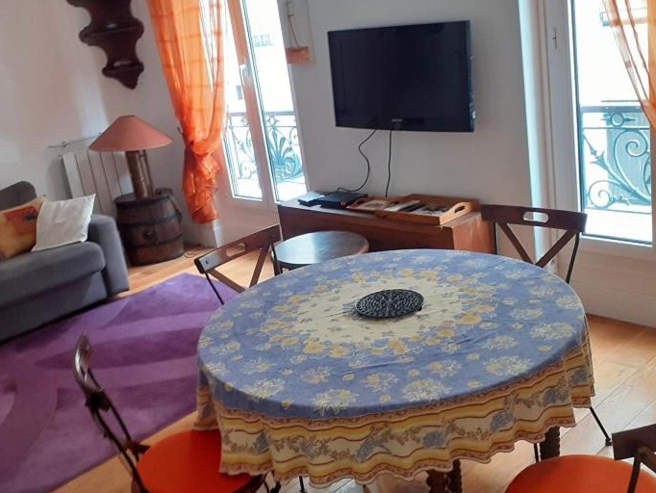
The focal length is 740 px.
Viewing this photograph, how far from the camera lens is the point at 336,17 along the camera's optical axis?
4.24 metres

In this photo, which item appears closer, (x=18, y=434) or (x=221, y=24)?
(x=18, y=434)

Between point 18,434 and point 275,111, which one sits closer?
point 18,434

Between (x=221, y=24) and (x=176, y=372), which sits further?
(x=221, y=24)

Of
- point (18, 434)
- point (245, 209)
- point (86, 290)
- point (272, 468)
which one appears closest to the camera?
point (272, 468)

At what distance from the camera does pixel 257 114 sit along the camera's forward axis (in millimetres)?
5119

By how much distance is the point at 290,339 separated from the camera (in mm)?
2159

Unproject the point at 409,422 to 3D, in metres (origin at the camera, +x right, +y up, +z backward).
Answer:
(0.19, -0.41, -1.77)

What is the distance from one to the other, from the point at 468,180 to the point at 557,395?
221cm

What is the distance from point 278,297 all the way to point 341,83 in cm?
208

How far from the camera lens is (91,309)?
478cm

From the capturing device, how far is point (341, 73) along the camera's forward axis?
424cm

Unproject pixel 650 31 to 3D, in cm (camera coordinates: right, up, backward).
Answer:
(124, 83, -295)

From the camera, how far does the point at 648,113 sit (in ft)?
10.1

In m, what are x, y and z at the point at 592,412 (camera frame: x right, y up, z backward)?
(0.93, -0.59, -2.70)

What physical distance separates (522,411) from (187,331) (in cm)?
270

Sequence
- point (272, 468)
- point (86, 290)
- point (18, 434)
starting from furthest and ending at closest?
point (86, 290) > point (18, 434) > point (272, 468)

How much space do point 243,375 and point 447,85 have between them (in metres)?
2.28

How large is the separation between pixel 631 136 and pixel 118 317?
3.03m

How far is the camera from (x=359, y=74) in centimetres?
414

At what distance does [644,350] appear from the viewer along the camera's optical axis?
337 cm

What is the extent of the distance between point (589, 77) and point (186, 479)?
254 centimetres

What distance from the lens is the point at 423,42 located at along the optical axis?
3792mm
